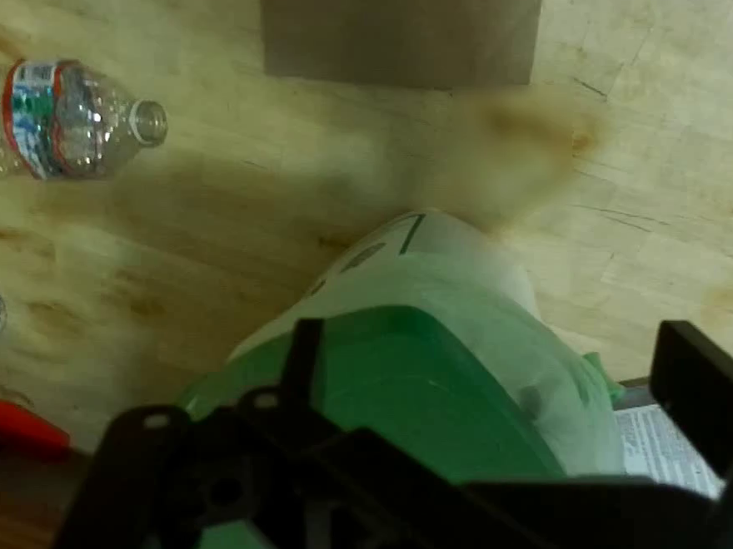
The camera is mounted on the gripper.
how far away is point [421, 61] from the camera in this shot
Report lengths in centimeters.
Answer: About 37.4 centimeters
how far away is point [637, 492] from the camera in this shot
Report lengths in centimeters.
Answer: About 9.4 centimeters
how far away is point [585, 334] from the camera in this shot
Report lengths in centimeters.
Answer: About 45.2 centimeters
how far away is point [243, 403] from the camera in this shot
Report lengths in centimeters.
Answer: About 11.4 centimeters
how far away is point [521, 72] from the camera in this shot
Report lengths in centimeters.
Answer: About 36.6 centimeters
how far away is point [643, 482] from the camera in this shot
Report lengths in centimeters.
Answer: About 9.6 centimeters
